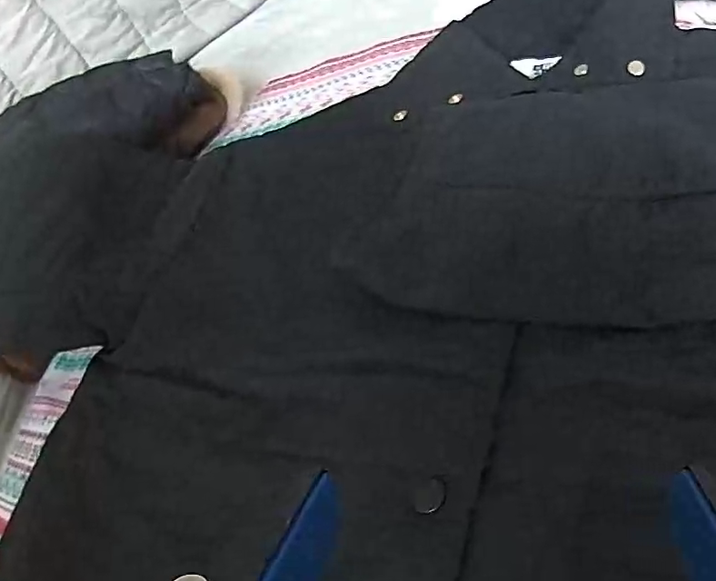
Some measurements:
<question>Please report the distance between the lens and the black padded coat near [550, 323].</question>
<answer>0.228 m</answer>
<question>which of the surface at [50, 203] and the surface at [245, 423] does the camera see from farther away</question>
<answer>the surface at [50, 203]</answer>
<question>ok so the surface at [621, 515] and the surface at [482, 396], which one is further away from the camera in this shot</question>
<answer>the surface at [482, 396]</answer>
<question>Which one's nearer, the surface at [267, 3] or the surface at [539, 256]?</question>
<answer>the surface at [539, 256]</answer>
<question>How much distance lies between the surface at [621, 515] and the black padded coat near [550, 323], point to point?</question>
<answer>0.089 m</answer>
